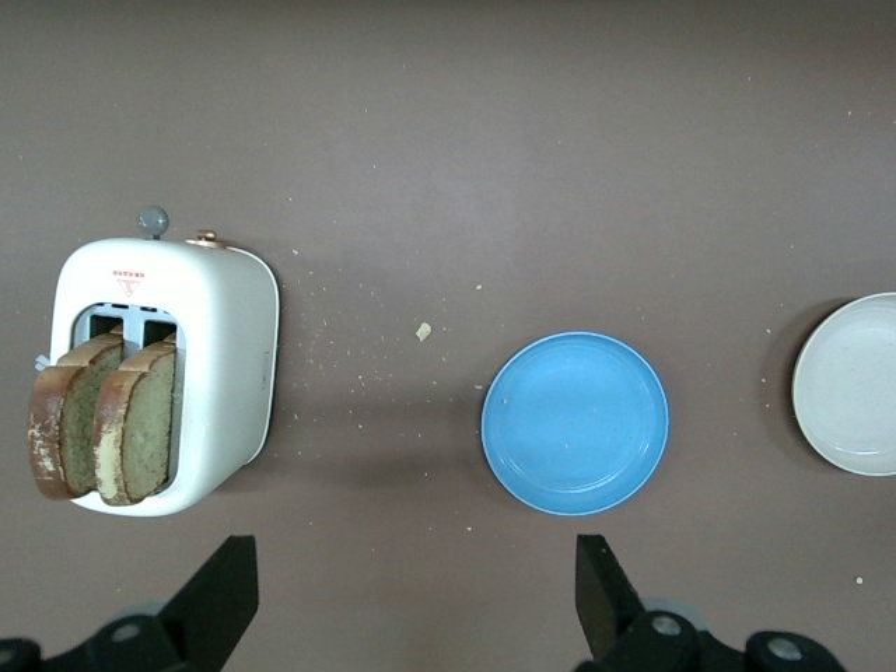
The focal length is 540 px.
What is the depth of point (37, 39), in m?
0.54
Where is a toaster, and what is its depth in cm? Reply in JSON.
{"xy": [203, 290], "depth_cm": 41.6}
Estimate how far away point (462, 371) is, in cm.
58.5
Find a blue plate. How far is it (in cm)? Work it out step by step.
Position in the image: (577, 409)
Endpoints: (482, 423), (667, 423)
Size in the image = 667 - 482 = 185 px
Physical size ≈ 19.6 cm
Depth = focal length × physical size / size in the image = 540 × 19.6 / 185 = 57.2 cm
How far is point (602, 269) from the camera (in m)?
0.58
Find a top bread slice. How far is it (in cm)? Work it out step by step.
Position in the image: (66, 388)
Endpoints: (51, 497), (83, 343)
Size in the image = √((83 - 51)² + (497 - 343)²) = 157 px
Physical size ≈ 10.8 cm
Depth = focal length × physical size / size in the image = 540 × 10.8 / 157 = 37.1 cm
